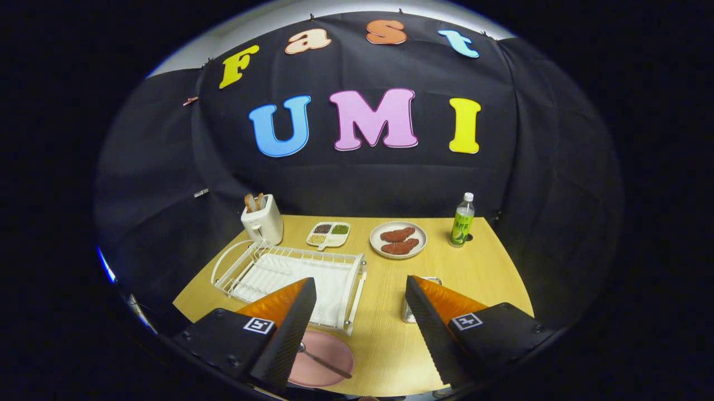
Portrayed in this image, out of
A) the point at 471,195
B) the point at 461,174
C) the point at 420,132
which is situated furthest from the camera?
the point at 461,174

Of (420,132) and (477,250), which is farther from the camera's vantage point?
(420,132)

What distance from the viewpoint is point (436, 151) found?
28.11 inches

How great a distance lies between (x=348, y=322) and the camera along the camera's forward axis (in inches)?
13.30

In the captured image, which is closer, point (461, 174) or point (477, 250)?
point (477, 250)

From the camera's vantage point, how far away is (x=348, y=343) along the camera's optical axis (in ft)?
0.959

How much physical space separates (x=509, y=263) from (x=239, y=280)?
0.904 m

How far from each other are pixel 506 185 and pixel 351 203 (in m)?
0.853

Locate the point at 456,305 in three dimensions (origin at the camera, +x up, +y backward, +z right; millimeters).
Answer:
(-69, -86, 58)

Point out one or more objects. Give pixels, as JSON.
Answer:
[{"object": "pink plate", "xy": [329, 350]}]

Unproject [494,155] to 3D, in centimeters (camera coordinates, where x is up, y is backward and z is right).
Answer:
(29.6, -68.5, 65.2)

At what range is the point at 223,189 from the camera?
83.9 centimetres

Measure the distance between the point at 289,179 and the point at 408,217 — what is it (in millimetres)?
621

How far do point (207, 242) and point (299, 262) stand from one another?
736 mm

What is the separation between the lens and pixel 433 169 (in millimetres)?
756

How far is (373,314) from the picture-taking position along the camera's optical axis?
37.2 centimetres

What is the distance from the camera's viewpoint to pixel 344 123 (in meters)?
0.682

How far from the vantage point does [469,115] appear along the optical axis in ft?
1.982
